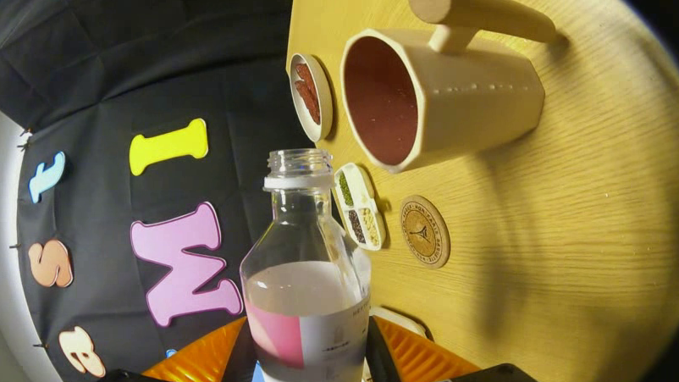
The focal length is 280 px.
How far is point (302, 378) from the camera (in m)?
0.107
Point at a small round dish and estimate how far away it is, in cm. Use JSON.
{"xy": [324, 100], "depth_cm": 46.5}
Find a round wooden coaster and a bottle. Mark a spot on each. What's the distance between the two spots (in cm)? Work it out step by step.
Round wooden coaster: pixel (426, 233), depth ~ 31.5 cm
Bottle: pixel (305, 286), depth ~ 10.4 cm
Difference in the image plane ~ 13.7 cm
Depth difference = 31.5 - 10.4 = 21.1 cm
Total distance = sqrt(difference in the image plane**2 + depth difference**2) = sqrt(13.7**2 + 21.1**2) = 25.2 cm
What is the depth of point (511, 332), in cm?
19.5
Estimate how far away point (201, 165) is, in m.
0.833
